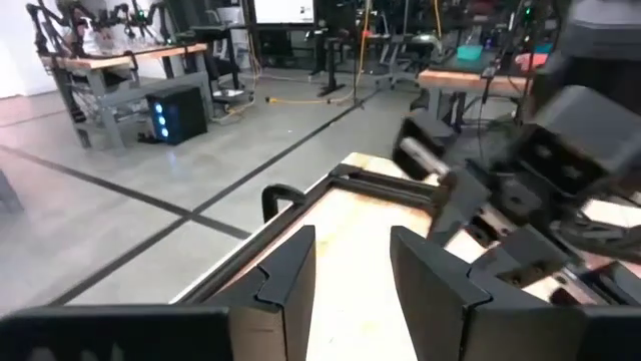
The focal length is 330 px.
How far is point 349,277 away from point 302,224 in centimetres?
15.6

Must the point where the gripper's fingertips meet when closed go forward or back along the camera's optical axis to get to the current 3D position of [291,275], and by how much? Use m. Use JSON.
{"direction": "back", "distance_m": 0.040}

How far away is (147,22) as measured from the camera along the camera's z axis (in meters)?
3.233

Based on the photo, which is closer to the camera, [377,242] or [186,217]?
[377,242]

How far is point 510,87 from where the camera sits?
1.572 meters

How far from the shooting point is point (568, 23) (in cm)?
20.5

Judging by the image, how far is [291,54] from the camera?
547.5 cm

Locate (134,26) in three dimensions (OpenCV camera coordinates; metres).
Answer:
(-1.861, -1.543, 3.158)

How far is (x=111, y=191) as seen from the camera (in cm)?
243.8

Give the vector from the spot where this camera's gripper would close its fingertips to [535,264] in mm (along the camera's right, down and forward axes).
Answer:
(113, 28, 77)

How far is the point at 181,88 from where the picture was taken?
10.235ft

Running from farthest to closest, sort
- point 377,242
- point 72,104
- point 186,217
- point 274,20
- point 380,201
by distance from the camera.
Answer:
point 274,20, point 72,104, point 186,217, point 380,201, point 377,242

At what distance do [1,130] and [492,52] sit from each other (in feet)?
16.412

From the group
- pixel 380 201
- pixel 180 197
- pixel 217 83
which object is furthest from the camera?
pixel 217 83

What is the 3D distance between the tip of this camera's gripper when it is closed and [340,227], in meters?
0.489

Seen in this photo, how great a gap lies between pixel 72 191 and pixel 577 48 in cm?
307.6

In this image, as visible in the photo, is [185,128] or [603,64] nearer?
[603,64]

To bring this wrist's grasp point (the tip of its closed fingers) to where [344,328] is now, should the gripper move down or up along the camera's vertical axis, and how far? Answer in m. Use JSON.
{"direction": "down", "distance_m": 0.164}

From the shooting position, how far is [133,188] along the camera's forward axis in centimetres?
247.2

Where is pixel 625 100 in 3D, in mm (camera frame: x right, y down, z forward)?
(186, -51, 198)

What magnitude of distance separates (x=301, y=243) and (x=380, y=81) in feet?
16.480

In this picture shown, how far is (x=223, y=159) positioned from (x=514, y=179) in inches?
111.65

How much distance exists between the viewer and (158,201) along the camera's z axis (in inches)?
89.91

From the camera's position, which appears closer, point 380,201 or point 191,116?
point 380,201

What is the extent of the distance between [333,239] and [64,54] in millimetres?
3243

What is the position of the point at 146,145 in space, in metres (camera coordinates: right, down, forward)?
(-1.753, -0.372, 3.191)

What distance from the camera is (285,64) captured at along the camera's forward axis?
5.560 meters
